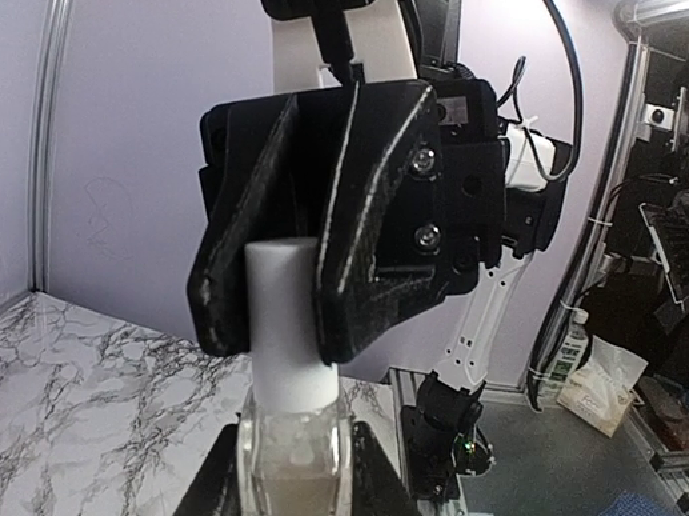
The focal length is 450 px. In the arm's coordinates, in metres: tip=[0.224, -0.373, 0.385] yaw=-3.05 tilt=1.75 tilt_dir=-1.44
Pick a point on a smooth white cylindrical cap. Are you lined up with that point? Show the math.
Smooth white cylindrical cap: pixel (293, 383)
Where the gripper would land if lowered straight down: (296, 442)
Gap right in the image: about -0.006 m
Gap up in the image: about -0.013 m, ignoring height (the point only appears above the landing spot because of the viewpoint)
Image right, in the arm's axes = (cos(yaw), sin(yaw)) = (cos(-3.05), sin(-3.05)) = (-0.996, -0.091)
Image up, in the arm's axes = (-sin(yaw), cos(yaw)) = (0.091, -0.996)
Move = gap right * image right + gap up * image up = -0.006 * (-0.996, -0.091) + (-0.013) * (0.091, -0.996) = (0.005, 0.013) m
Target = tip + move = (0.224, -0.373) + (0.005, 0.013) = (0.229, -0.360) m
Distance to move = sqrt(0.005^2 + 0.013^2) = 0.014 m
Lined up (within 0.02 m)? 0.014 < 0.02, so yes
